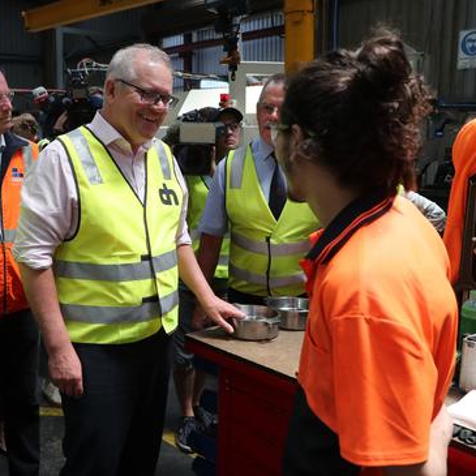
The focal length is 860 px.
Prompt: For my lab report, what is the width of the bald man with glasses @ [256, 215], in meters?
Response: Close to 0.414 m.

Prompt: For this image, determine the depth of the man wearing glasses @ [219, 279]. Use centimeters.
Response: Around 378.3 cm.

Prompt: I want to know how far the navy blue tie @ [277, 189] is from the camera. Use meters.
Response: Approximately 3.148 m.

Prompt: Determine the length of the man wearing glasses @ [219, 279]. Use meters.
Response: About 1.609 m, I think.

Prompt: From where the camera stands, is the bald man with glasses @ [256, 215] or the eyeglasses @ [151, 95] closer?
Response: The eyeglasses.

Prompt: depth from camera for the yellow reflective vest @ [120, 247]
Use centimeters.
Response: Maybe 254.4 cm.

